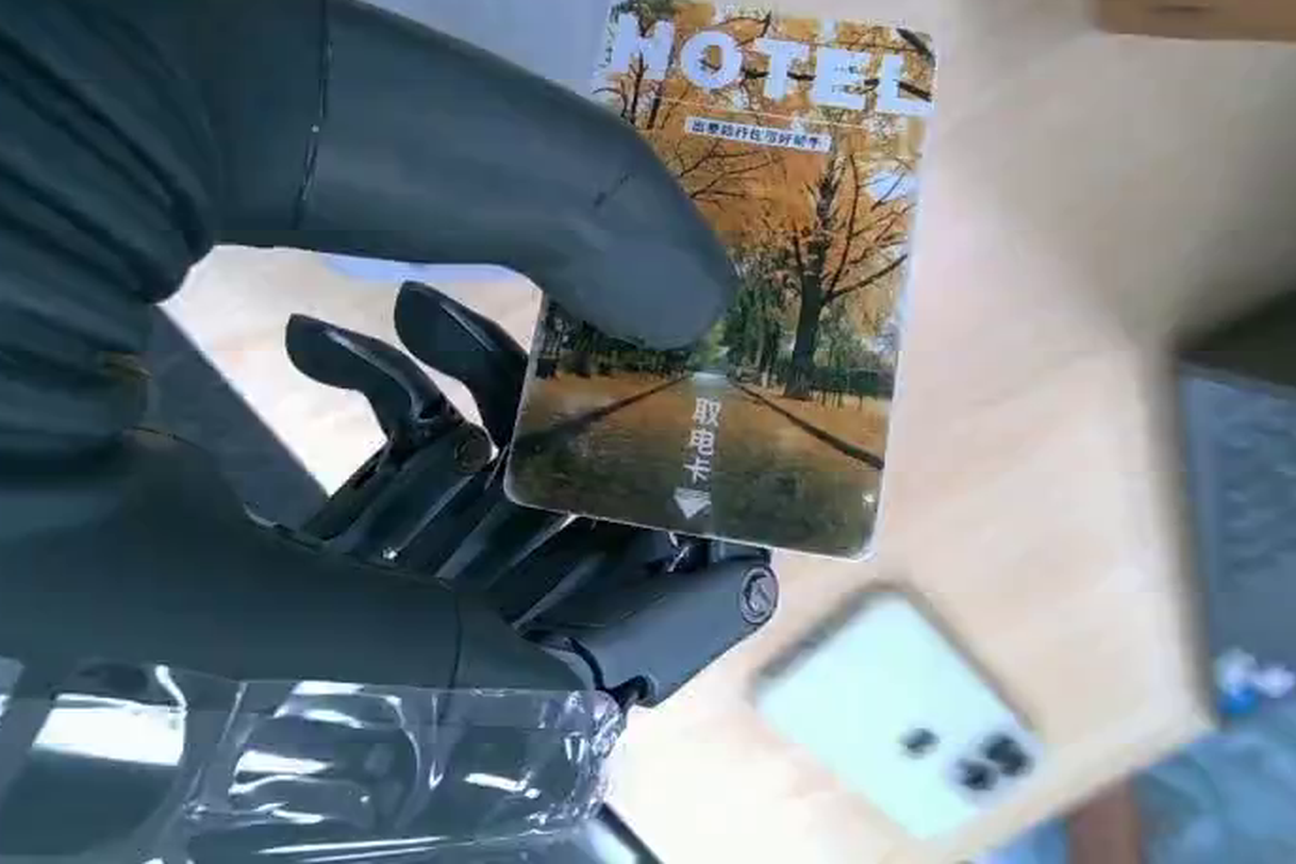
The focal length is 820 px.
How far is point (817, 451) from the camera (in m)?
0.123
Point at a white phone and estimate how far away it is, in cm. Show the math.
Position in the image: (874, 695)
Opposite edges: (840, 776), (965, 658)
Span in pixels = √((965 − 840)² + (776 − 658)²) = 172 px
Real span ≈ 8.3 cm
Depth = focal length × real span / span in pixels = 820 × 8.3 / 172 = 39.6 cm
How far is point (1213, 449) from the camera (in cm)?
34.7
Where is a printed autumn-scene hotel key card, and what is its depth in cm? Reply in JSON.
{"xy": [719, 438], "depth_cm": 12.3}
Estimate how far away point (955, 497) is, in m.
0.346
